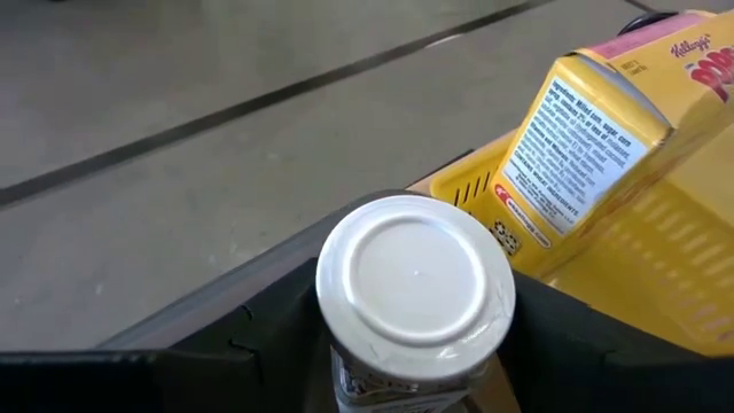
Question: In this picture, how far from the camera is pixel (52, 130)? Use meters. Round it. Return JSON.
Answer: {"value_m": 1.36}

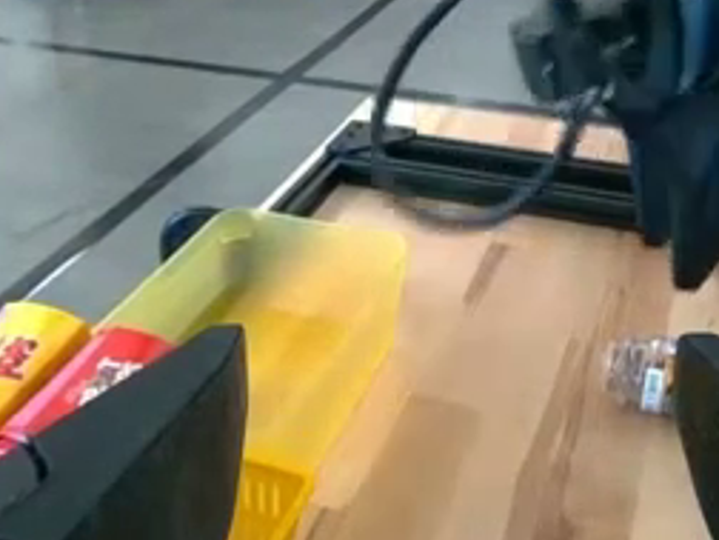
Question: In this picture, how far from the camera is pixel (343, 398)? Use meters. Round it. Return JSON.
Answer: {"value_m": 0.50}

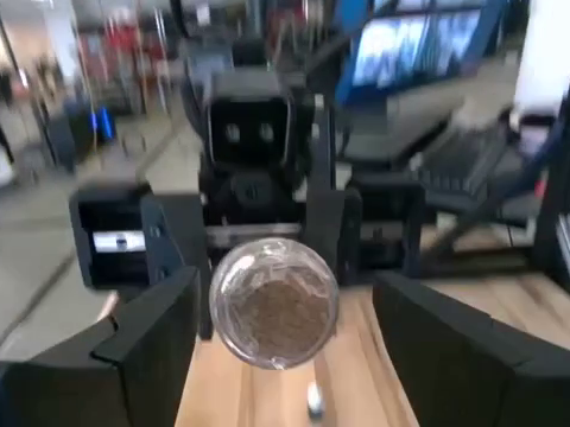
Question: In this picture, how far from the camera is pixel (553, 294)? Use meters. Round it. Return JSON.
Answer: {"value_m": 0.63}

